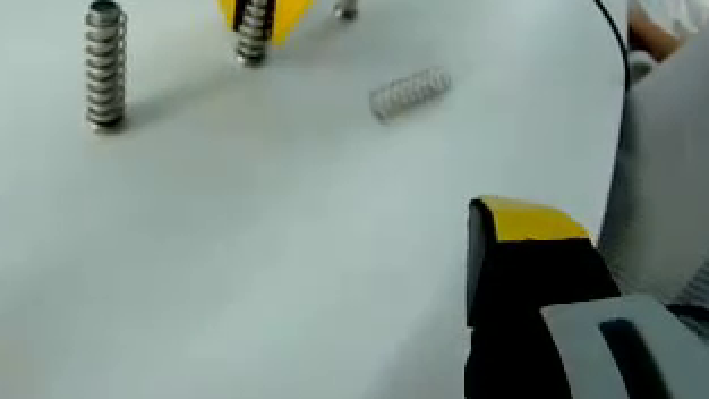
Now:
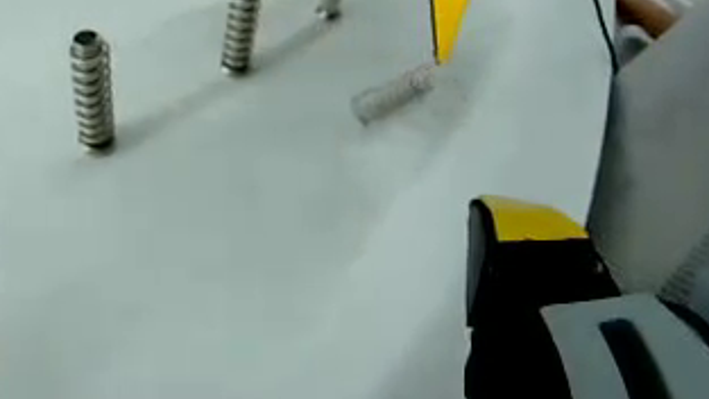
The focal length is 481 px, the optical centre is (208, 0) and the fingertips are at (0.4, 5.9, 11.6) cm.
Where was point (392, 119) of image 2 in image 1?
[407, 117]
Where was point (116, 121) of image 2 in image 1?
[128, 99]
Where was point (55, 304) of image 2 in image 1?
[56, 287]
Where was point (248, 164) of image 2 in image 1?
[258, 153]
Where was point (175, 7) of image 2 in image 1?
out of view
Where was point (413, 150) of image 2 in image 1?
[427, 149]
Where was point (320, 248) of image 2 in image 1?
[332, 242]
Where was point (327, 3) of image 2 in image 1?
[344, 1]
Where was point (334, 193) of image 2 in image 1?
[344, 188]
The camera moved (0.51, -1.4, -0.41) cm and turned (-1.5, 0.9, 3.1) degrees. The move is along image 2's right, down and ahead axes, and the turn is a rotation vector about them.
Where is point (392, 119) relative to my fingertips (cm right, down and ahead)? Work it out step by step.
Match in image 1: (407, 117)
Lens distortion: noticeable, but triangulation still works here
Without the rotation = (407, 117) rotated by (1.5, -0.9, -3.1) degrees = (403, 92)
Shift in y = 92 - 119 = -27 px
Pixels from centre = 92 - 0 = 92 px
Depth = (focal length * move down - pixels from centre * move ahead) / shift = (481 * (-1.4) - 92 * (-0.41)) / (-27) = (-673.4 - (-37.72)) / (-27) = -635.68 / (-27) = 23.5 cm
Right of the camera ≈ 9.7 cm
Down from the camera ≈ 6.3 cm
Offset = (right, down, depth) - fingertips = (9.7, 6.3, 23.5) - (0.4, 5.9, 11.6) = (9.3, 0.4, 11.9) cm
Between the fingers? no
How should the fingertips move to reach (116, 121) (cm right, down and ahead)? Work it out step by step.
Match in image 1: (128, 99)
Lens distortion: small
Without the rotation = (128, 99) rotated by (1.5, -0.9, -3.1) degrees = (126, 91)
Shift in y = 91 - 121 = -30 px
Pixels from centre = 91 - 0 = 91 px
Depth = (focal length * move down - pixels from centre * move ahead) / shift = (481 * (-1.4) - 91 * (-0.41)) / (-30) = (-673.4 - (-37.31)) / (-30) = -636.09 / (-30) = 21.2 cm
Right of the camera ≈ -4.2 cm
Down from the camera ≈ 5.5 cm
Offset = (right, down, depth) - fingertips = (-4.2, 5.5, 21.2) - (0.4, 5.9, 11.6) = (-4.6, -0.4, 9.6) cm
Between the fingers? no
